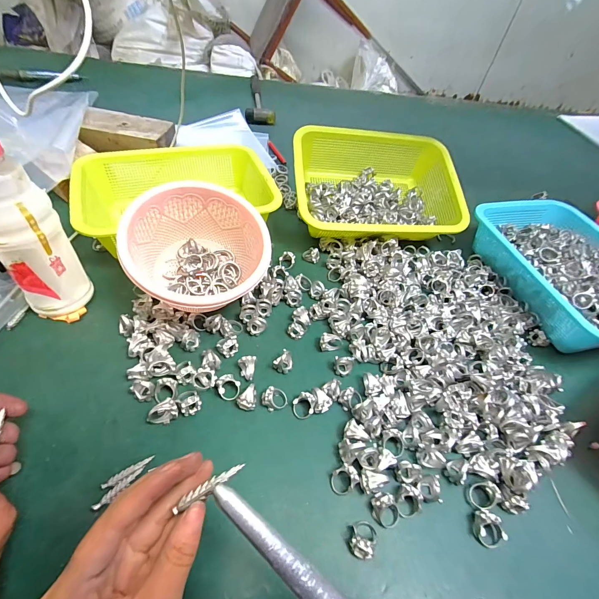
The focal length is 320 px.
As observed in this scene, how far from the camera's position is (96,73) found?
839 mm

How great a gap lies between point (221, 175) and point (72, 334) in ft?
1.184

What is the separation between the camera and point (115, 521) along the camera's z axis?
0.148 m

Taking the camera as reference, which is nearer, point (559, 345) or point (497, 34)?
point (559, 345)

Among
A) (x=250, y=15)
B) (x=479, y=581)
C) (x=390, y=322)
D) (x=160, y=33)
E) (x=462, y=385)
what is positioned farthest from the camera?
(x=250, y=15)

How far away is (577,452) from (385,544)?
9.16 inches

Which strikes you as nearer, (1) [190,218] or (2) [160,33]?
(1) [190,218]

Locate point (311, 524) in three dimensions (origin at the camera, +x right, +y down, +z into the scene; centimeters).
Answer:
(1.1, 19.3, 27.3)

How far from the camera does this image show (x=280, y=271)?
454 mm

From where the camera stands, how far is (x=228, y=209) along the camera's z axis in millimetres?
383

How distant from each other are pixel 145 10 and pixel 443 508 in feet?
6.612

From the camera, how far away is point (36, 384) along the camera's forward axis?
32.5cm

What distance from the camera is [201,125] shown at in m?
0.685

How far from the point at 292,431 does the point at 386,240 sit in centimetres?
31.6

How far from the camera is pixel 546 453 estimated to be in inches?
12.43

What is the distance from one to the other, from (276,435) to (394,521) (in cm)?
12.8

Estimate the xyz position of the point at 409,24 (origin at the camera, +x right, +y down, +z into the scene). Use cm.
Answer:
(60.0, -149.4, 173.2)

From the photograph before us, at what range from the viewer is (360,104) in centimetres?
101.3

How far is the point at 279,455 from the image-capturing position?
0.310 meters

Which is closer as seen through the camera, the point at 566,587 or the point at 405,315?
the point at 566,587

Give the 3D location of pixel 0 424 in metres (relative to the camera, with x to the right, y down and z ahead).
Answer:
(-0.227, 0.095, 0.241)

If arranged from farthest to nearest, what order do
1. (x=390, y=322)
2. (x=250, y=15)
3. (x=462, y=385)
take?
(x=250, y=15) > (x=390, y=322) > (x=462, y=385)

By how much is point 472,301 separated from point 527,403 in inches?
5.82
